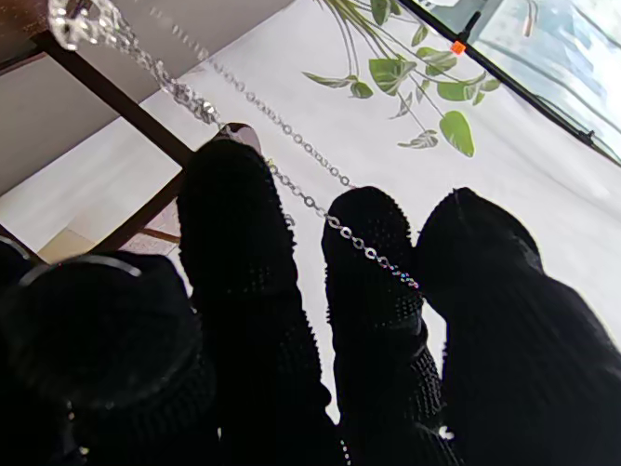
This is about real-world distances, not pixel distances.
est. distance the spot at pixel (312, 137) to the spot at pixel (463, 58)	48.9 cm
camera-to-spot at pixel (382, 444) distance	11.3 cm
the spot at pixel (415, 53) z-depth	102.6 cm
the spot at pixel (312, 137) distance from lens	77.5 cm
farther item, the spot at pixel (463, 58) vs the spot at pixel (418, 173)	The spot at pixel (463, 58)
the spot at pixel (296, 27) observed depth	90.7 cm
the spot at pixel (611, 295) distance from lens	85.0 cm
